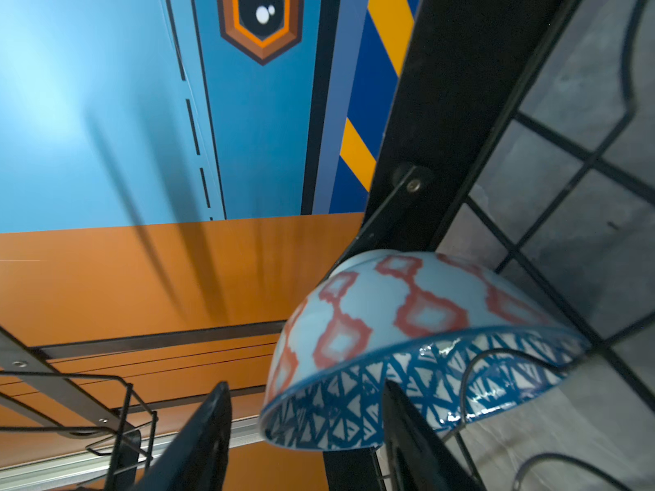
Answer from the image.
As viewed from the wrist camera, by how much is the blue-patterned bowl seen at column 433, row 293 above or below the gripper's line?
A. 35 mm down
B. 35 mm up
B.

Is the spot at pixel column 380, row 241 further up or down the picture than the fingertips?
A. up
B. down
A.

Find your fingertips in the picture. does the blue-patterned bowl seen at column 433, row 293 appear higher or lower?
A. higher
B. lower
A.

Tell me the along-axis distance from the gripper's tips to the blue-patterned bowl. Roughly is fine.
6 mm

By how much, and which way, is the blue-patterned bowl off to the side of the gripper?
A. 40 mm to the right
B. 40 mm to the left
A.

